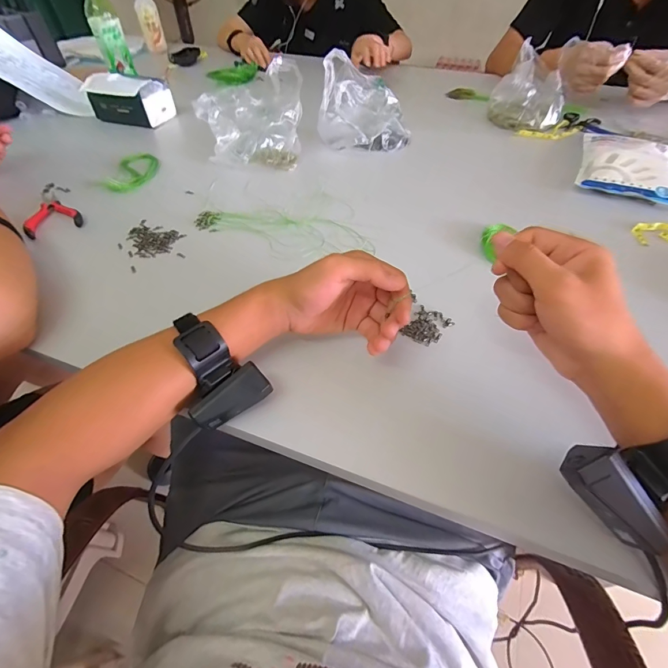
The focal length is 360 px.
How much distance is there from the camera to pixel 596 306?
248mm

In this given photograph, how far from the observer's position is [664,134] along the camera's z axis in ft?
2.380

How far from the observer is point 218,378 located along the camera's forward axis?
0.322 meters

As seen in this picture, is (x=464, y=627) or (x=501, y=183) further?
(x=501, y=183)

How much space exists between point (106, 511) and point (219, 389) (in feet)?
0.773

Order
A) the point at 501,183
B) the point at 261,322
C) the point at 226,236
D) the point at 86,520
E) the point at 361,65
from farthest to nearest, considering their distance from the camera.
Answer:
the point at 361,65 > the point at 501,183 > the point at 226,236 > the point at 86,520 > the point at 261,322

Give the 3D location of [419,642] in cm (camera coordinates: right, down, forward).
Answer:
(8.0, 28.8, 34.1)

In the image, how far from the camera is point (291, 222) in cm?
54.6

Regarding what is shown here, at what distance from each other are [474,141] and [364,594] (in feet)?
2.572

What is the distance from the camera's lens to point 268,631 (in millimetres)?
323

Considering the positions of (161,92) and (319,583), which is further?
(161,92)

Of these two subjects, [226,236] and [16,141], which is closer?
[226,236]

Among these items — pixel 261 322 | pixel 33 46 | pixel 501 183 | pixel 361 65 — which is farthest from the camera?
pixel 33 46

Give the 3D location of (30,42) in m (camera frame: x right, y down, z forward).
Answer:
(-0.877, -0.844, 1.055)

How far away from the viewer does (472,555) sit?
1.376ft

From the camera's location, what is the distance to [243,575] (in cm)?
36.8

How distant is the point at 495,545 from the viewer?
432 millimetres

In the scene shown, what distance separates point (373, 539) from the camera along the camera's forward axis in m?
0.397

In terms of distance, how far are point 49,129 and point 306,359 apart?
2.691ft

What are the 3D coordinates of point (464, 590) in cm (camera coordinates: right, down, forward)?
(13.9, 27.3, 38.8)

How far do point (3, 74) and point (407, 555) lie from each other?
1250 millimetres

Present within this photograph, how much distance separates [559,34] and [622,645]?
1.326 m

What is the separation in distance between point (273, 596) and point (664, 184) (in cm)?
78.2
